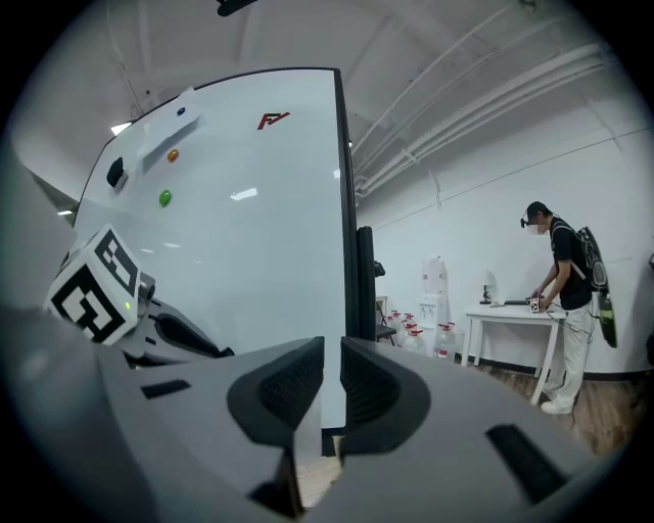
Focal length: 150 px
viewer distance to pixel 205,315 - 19.0 cm.
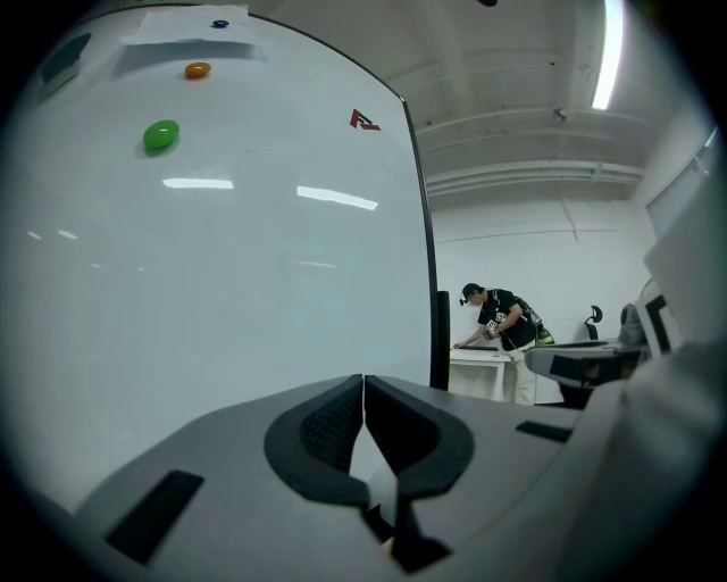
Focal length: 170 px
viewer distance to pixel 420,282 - 24.0 cm.
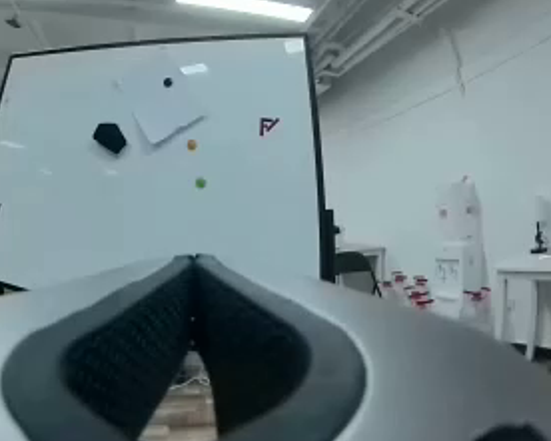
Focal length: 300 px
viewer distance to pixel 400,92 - 326.9 cm.
